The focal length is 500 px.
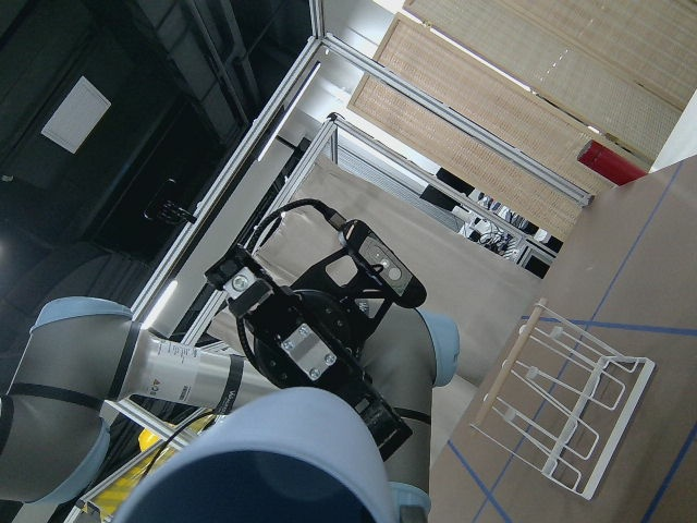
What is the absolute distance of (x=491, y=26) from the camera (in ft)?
6.388

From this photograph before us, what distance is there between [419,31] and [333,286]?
1.734 metres

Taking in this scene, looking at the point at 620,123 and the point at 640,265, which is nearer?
the point at 640,265

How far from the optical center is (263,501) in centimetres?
19.2

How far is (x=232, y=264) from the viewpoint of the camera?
0.277m

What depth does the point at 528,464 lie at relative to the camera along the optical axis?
0.921 metres

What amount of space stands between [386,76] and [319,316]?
120.8 centimetres

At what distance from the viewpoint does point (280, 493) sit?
200 millimetres

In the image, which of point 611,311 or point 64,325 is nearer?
point 64,325

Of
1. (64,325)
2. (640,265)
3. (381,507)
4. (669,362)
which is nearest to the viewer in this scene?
(381,507)

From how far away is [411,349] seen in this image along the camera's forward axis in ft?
1.398

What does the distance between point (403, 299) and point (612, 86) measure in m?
1.987

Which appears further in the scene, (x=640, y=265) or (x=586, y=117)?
(x=586, y=117)

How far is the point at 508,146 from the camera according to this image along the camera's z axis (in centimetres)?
141.4

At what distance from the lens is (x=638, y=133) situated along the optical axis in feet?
6.171

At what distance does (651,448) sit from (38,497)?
791 mm

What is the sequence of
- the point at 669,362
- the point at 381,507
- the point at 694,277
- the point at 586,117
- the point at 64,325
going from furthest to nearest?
the point at 586,117 → the point at 694,277 → the point at 669,362 → the point at 64,325 → the point at 381,507

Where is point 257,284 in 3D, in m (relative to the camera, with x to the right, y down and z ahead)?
(-0.049, 0.014, 0.272)

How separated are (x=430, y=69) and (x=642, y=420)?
1505 millimetres

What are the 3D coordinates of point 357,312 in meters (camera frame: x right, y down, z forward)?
(0.007, 0.043, 0.410)

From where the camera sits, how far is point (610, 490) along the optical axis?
2.260 ft

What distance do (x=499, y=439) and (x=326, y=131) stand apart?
1370 mm

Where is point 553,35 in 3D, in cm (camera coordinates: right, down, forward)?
(81.4, -89.1, 199.2)
